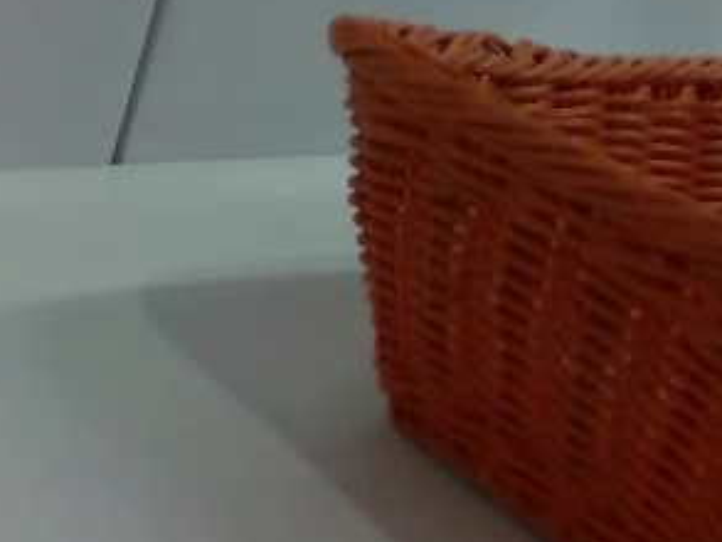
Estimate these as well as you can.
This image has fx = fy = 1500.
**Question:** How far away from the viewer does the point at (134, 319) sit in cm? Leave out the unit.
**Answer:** 47.8

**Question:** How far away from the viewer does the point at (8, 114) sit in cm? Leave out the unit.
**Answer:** 53.3

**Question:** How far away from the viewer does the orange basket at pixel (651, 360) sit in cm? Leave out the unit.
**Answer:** 35.7

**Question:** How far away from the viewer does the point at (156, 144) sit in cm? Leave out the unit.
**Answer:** 59.5

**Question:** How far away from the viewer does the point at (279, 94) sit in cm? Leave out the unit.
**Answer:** 62.6

